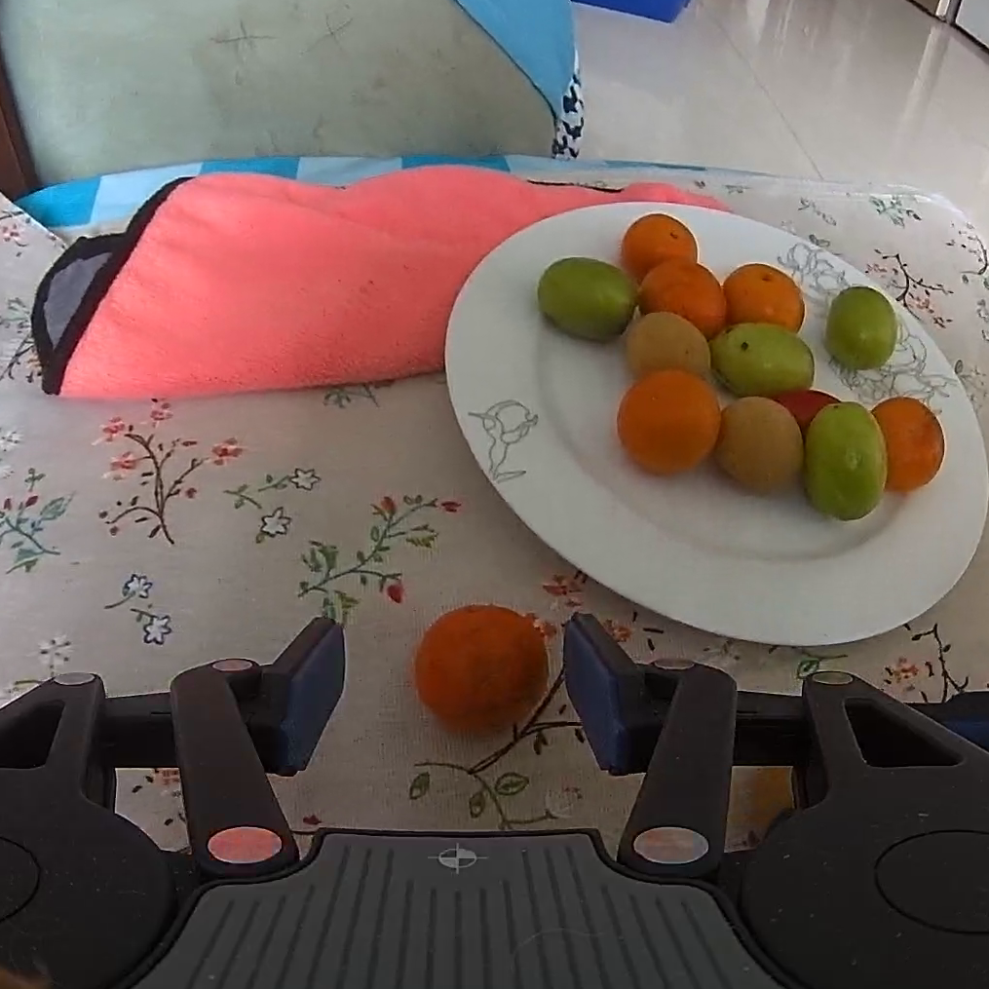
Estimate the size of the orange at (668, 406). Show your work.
Actual size ≈ 3.1 cm
Edge pixels: (668, 370), (668, 474)
Size in the image = 474 - 370 = 104 px
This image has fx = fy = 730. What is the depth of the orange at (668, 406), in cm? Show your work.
Distance = focal length * actual size / size in the image = 730 * 3.1 / 104 = 21.8 cm
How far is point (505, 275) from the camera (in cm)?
26.5
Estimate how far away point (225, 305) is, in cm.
24.1
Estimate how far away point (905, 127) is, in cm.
123.8
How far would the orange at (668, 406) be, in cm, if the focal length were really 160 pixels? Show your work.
Distance = focal length * actual size / size in the image = 160 * 3.1 / 104 = 4.8 cm
